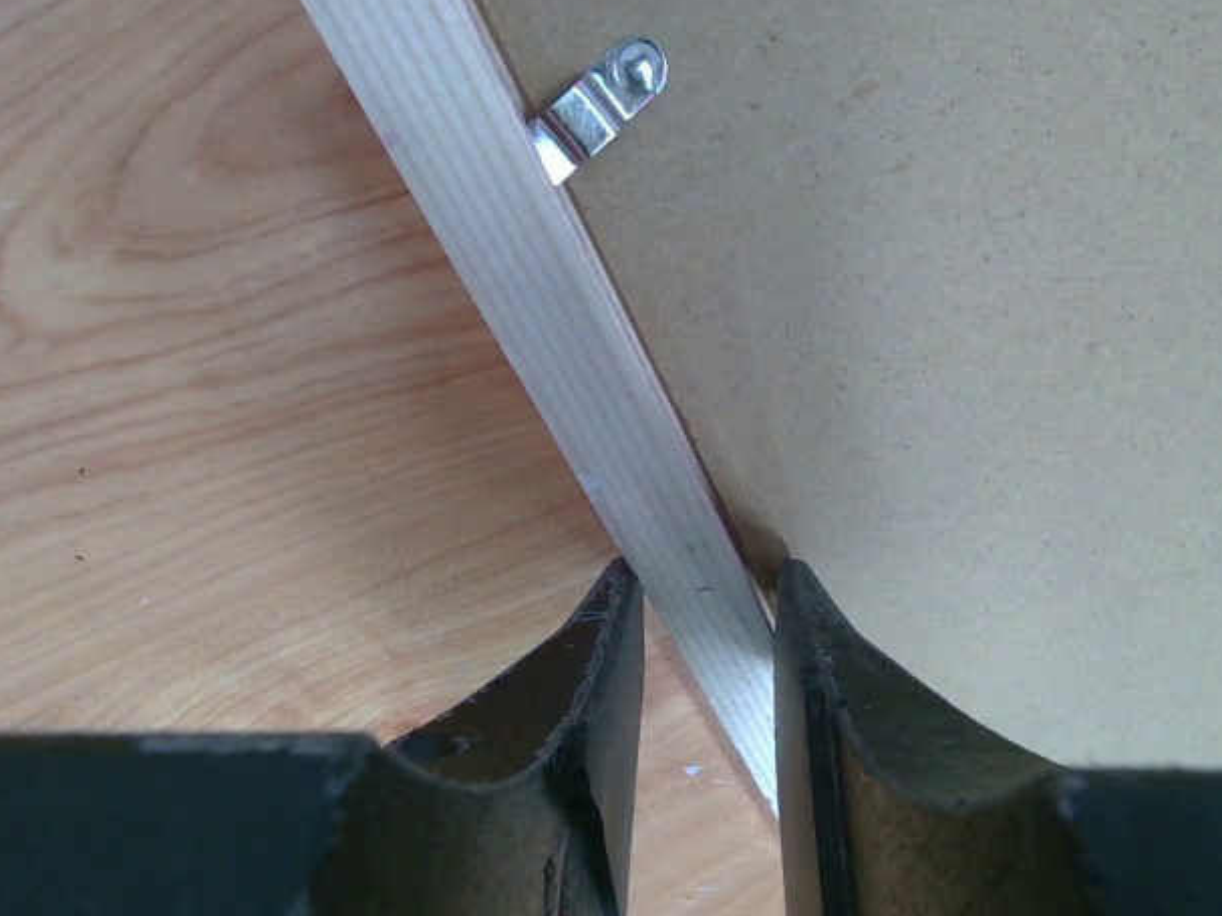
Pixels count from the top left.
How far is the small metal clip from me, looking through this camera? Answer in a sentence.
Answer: The small metal clip has a depth from the camera of 11.2 cm.
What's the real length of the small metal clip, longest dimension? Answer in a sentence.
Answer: The true length of the small metal clip, not its pixel size, is 2.1 cm.
